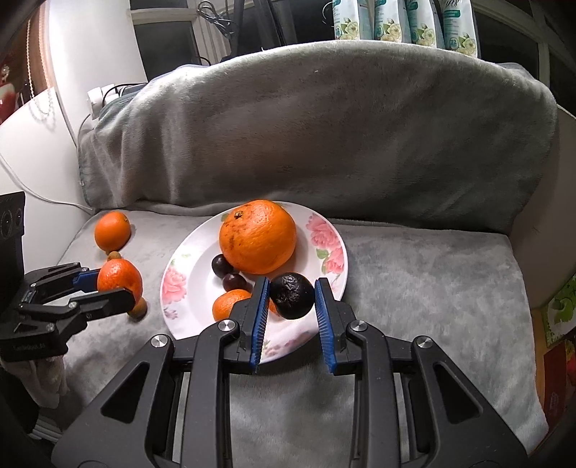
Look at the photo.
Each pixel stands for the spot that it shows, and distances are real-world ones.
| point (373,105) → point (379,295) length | 165 mm |
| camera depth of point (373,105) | 160 mm |
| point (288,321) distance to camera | 165 mm |
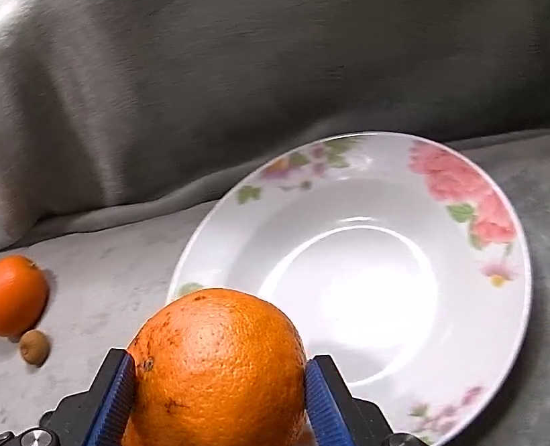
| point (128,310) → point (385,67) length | 225 mm |
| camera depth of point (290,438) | 111 mm |
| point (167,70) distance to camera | 218 mm |
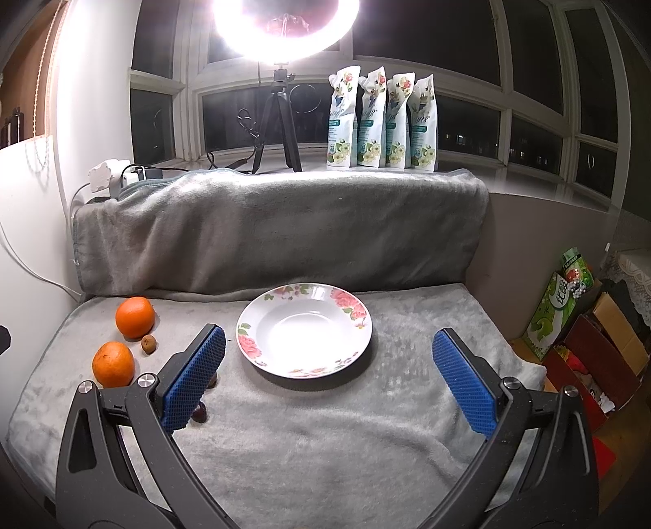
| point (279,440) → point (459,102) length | 1407 mm |
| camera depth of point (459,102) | 951 mm |
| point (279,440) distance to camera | 198 mm |
